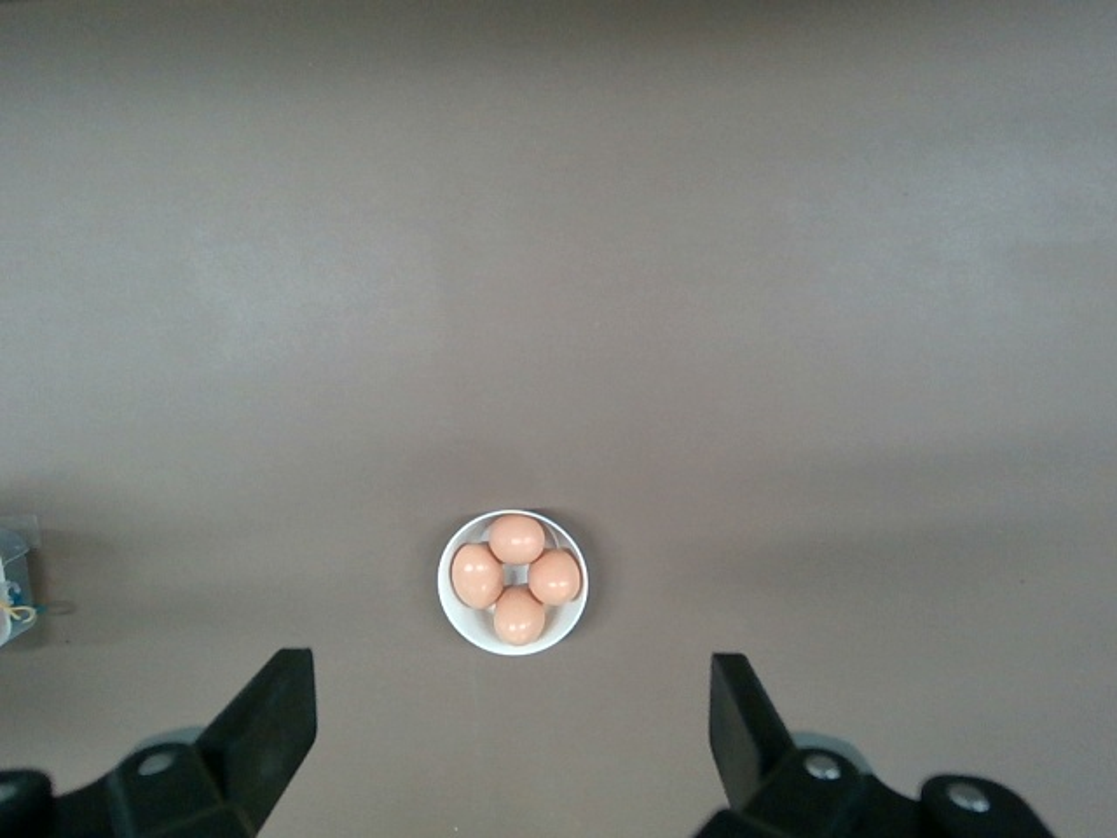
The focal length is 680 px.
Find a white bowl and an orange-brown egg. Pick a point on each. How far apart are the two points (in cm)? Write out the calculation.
White bowl: at (475, 624), depth ≈ 54.5 cm
Orange-brown egg: at (552, 576), depth ≈ 52.0 cm
Offset in the image plane ≈ 7.6 cm
Depth offset = 54.5 - 52.0 = 2.5 cm
Distance = √(offset in the image plane² + depth offset²) = √(7.6² + 2.5²) = 8.0 cm
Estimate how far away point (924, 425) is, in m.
0.551
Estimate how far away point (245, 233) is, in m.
0.551
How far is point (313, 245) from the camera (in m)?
0.550
